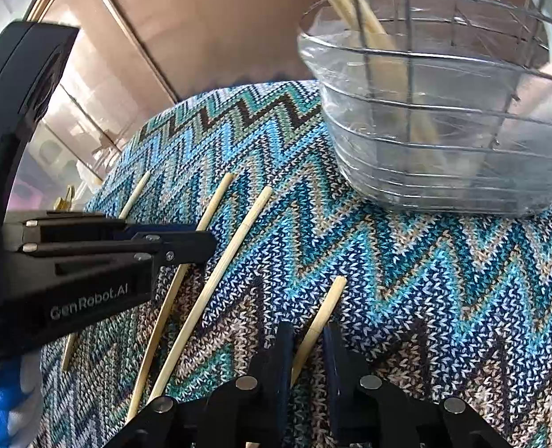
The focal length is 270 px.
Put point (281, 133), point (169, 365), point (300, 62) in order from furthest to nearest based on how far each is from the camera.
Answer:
point (300, 62) → point (281, 133) → point (169, 365)

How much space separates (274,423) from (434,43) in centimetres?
11.9

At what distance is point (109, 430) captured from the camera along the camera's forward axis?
0.12 metres

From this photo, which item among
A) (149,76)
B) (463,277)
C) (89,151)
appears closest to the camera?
(463,277)

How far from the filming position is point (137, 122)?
1.274ft

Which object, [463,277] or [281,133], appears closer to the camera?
[463,277]

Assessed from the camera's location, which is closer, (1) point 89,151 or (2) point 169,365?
(2) point 169,365

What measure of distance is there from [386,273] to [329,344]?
0.04 m

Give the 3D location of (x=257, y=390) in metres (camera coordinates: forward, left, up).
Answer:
(0.068, 0.007, -0.047)

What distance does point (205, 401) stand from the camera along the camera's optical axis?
0.06 metres

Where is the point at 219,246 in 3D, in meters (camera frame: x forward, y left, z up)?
(0.157, 0.033, -0.012)

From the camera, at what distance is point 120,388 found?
0.13m

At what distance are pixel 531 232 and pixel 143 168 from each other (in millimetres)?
297

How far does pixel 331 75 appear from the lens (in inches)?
3.31

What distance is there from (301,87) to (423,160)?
162 millimetres

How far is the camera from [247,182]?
17.6cm

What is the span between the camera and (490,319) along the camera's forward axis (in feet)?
0.29

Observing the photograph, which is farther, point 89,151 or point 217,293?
point 89,151

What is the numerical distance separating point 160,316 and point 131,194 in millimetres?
126

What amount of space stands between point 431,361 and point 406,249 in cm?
5.4

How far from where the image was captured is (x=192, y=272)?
15.5cm

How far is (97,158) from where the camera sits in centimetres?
57.5

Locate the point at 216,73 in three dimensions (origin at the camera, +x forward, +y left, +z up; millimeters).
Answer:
(263, 69, 166)
